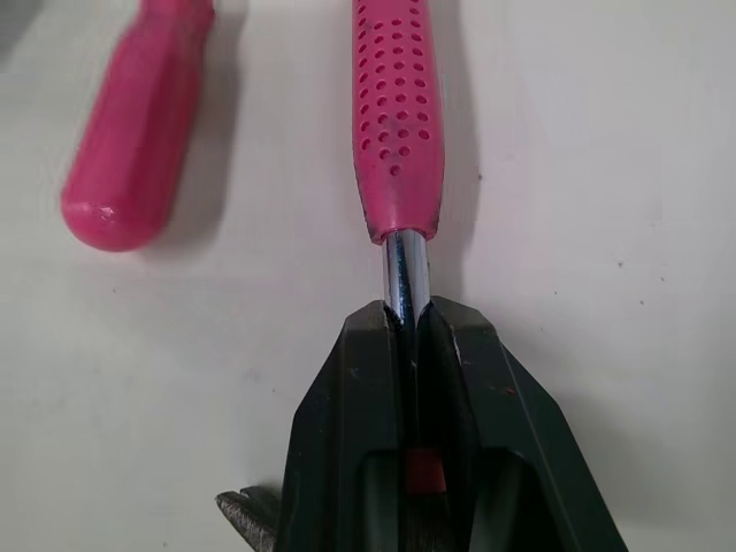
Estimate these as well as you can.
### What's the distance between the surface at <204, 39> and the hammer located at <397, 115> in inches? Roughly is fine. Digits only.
3

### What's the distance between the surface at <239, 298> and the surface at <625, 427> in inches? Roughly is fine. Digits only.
4

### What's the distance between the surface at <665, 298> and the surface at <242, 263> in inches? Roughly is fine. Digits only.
4

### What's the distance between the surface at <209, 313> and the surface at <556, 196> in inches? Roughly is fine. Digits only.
3

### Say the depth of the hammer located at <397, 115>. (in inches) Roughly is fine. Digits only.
4

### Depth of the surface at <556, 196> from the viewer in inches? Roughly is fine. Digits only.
4

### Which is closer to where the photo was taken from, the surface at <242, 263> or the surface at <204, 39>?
surface at <242, 263>

